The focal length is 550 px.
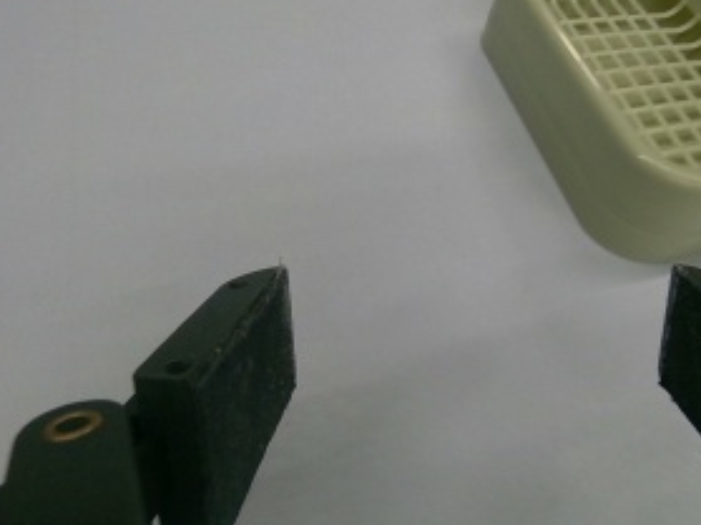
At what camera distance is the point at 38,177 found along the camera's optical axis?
0.560 ft

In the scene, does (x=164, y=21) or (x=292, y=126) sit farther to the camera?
(x=164, y=21)

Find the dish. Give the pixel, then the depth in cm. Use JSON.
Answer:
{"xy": [646, 199], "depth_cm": 13.8}

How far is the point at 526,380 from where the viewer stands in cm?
13.5

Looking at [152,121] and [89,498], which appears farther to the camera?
[152,121]

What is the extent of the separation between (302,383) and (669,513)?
0.092 metres

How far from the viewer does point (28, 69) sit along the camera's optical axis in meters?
0.197

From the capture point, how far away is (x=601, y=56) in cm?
18.9

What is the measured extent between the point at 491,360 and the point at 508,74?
0.108 meters

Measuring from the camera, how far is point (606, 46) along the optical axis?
191 mm

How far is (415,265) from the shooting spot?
0.154m

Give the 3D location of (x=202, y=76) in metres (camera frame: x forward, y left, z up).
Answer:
(0.197, 0.050, 0.064)

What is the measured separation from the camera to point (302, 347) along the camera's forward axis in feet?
0.462

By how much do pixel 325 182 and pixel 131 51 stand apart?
0.297 ft

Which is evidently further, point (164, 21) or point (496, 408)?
point (164, 21)

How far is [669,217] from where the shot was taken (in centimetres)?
13.9

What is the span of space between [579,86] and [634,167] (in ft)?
0.103

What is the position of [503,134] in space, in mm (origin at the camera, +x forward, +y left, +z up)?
(183, -53, 44)
